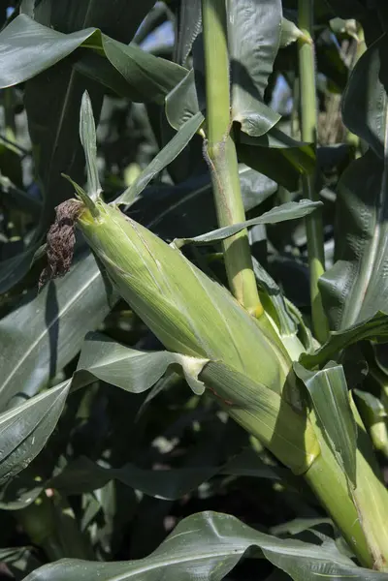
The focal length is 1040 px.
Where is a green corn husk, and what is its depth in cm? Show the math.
Location: (204, 329)
Edges: (81, 196), (316, 455)
Apparent size = sqrt((316 - 81)^2 + (455 - 196)^2) = 350 px
Real size: about 26.1 cm
Depth = focal length * real size / apparent size = 1040 * 26.1 / 350 = 77.6 cm
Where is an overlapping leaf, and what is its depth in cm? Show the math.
Location: (262, 219)
Edges: (177, 244), (320, 203)
Apparent size = sqrt((320 - 177)^2 + (244 - 203)^2) = 149 px
Real size: about 11.8 cm
Depth = focal length * real size / apparent size = 1040 * 11.8 / 149 = 82.4 cm
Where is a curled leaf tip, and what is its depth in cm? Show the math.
Location: (83, 197)
Edges: (64, 173), (98, 216)
Apparent size = sqrt((98 - 64)^2 + (216 - 173)^2) = 55 px
Real size: about 3.9 cm
Depth = focal length * real size / apparent size = 1040 * 3.9 / 55 = 73.7 cm
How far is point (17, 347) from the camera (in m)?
0.932
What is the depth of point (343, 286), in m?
0.900
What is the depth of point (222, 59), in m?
0.821
